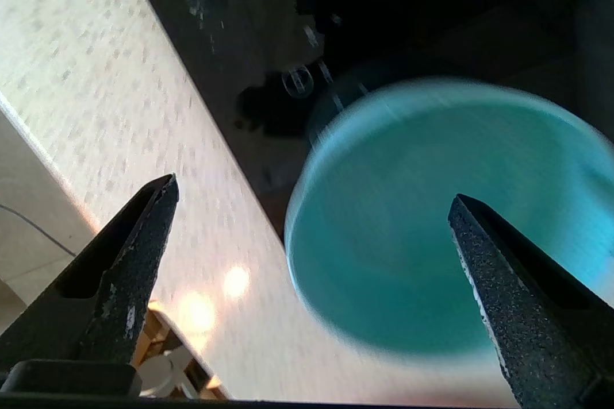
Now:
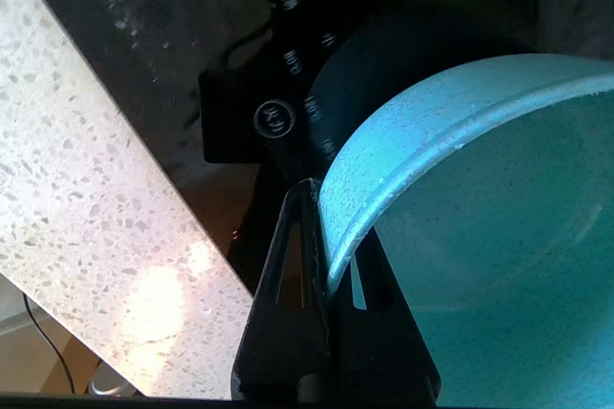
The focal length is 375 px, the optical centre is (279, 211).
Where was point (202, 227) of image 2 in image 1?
[241, 172]
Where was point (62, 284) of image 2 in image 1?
hidden
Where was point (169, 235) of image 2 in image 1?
[215, 179]
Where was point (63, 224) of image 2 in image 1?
[137, 167]
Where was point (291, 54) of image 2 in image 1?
[311, 32]
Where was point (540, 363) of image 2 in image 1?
hidden
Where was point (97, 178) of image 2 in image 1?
[165, 130]
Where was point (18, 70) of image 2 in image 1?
[120, 47]
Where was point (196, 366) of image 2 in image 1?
[230, 303]
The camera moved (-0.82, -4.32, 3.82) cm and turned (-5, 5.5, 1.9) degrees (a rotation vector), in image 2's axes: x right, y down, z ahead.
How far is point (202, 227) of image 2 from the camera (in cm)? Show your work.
Same point in image 1: (241, 172)
Lens distortion: small
With the camera's turn undone = (241, 172) rotated by (5, -5.5, -1.9) degrees = (202, 140)
Shift in y = 140 - 227 = -87 px
Pixels from centre = 140 - 211 = -71 px
Depth = (focal length * move down - pixels from centre * move ahead) / shift = (375 * (-4.32) - (-71) * 3.82) / (-87) = (-1620 - (-271.22)) / (-87) = -1348.78 / (-87) = 15.5 cm
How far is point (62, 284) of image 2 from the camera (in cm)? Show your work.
Same point in image 1: hidden, so can't triangulate
Estimated depth ~ 16.5 cm
